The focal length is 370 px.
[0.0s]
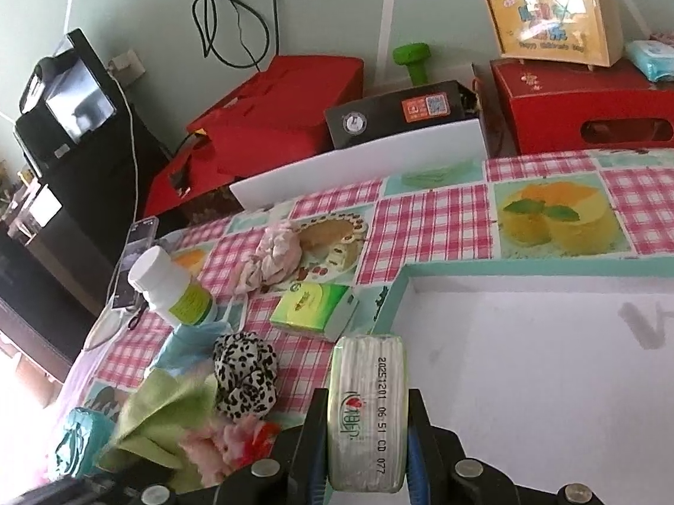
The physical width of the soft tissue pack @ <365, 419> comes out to 2.3 cm.
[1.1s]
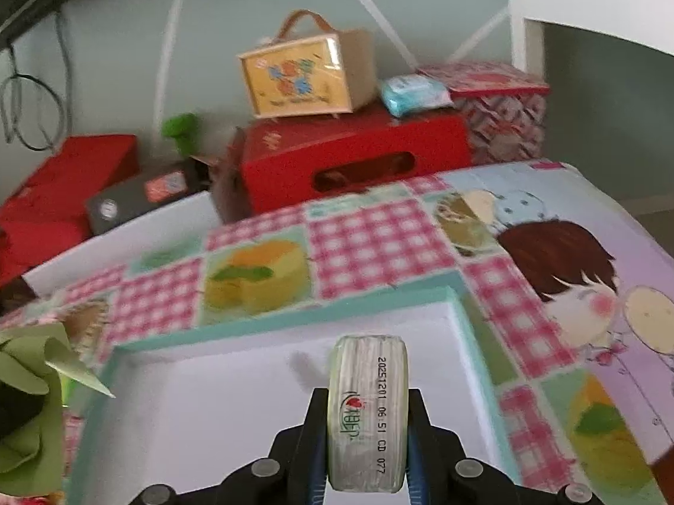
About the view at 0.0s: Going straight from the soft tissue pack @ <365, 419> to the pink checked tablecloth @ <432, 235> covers 25.8 cm.
